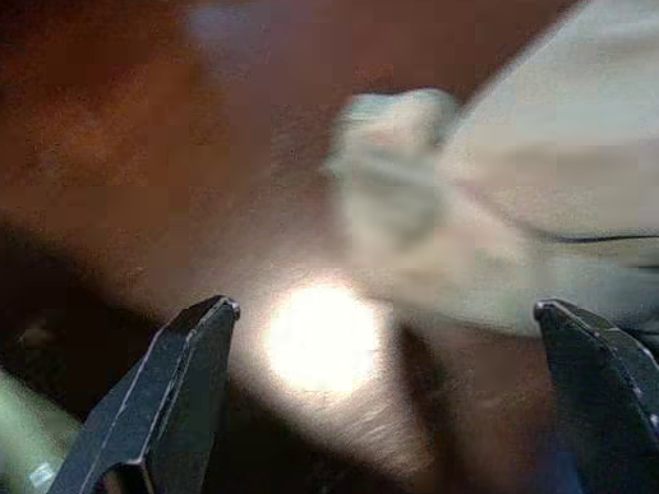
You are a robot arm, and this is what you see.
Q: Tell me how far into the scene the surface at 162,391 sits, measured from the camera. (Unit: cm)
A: 7.5 centimetres.
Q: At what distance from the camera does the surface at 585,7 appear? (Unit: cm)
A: 18.6 centimetres.
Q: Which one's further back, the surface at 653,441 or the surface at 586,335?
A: The surface at 586,335.
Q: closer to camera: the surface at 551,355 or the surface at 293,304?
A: The surface at 551,355.
